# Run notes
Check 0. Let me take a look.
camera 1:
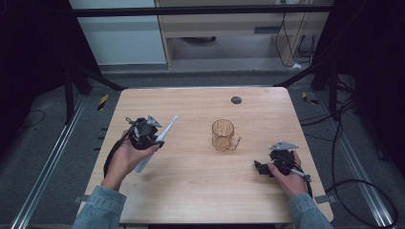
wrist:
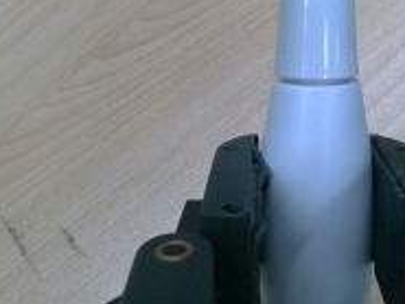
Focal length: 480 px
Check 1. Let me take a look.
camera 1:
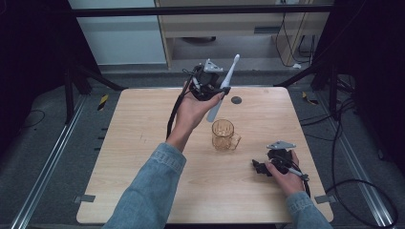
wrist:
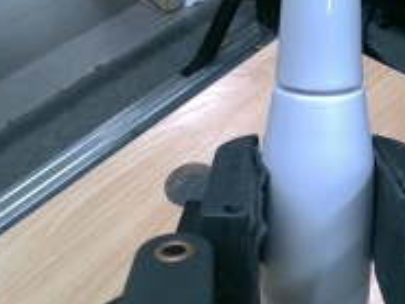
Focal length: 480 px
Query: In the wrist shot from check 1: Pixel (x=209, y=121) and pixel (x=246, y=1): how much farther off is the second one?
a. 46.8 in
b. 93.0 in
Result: a.
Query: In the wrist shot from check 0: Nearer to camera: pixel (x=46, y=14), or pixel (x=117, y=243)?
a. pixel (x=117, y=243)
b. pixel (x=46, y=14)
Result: a.
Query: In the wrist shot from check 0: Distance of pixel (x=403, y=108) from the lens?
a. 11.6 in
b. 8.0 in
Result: b.
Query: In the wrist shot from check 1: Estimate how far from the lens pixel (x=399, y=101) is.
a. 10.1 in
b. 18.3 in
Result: b.
